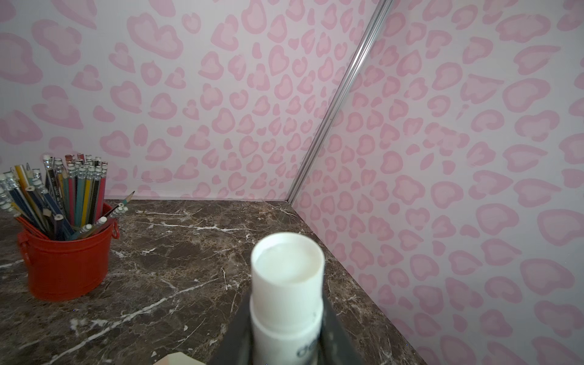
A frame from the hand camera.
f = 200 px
**Question:** Can you tell how far the point at [407, 322] is from the camera (millimeters)? Format: JSON
**Answer:** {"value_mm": 606}

**Question:** How far off is the point at [357, 93] from whoever took this picture (millimeters)? Format: JSON
**Answer:** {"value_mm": 772}

**Question:** Tell me whether the point at [205, 126] is closer to the camera than the point at [79, 109]. Format: JSON
**Answer:** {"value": false}

**Question:** Please tell me the depth of the point at [414, 44] as seen from the camera. (Unit: millimeters) Format: JSON
**Answer:** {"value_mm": 644}

